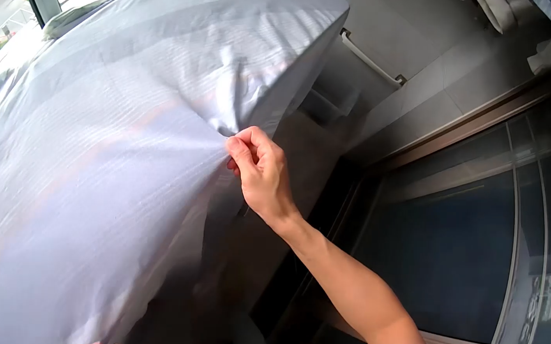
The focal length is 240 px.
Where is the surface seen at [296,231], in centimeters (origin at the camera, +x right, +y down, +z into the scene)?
(2.5, 6.8, 26.9)

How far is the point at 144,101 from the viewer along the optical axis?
0.986 ft

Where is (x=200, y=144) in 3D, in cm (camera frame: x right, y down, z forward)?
(-9.4, -3.7, 29.3)

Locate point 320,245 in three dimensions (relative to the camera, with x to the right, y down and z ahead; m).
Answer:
(0.055, 0.085, 0.271)

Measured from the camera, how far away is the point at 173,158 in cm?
27.9

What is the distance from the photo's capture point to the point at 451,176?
958mm

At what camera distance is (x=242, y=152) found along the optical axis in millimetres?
286

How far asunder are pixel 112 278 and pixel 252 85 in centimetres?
35.1

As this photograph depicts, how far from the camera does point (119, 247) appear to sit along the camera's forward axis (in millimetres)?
230

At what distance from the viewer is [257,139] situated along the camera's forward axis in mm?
290

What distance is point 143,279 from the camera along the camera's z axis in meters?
0.24

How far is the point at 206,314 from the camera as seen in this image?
99.9cm

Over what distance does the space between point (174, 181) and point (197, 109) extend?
0.444ft

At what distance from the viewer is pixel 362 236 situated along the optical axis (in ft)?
3.36
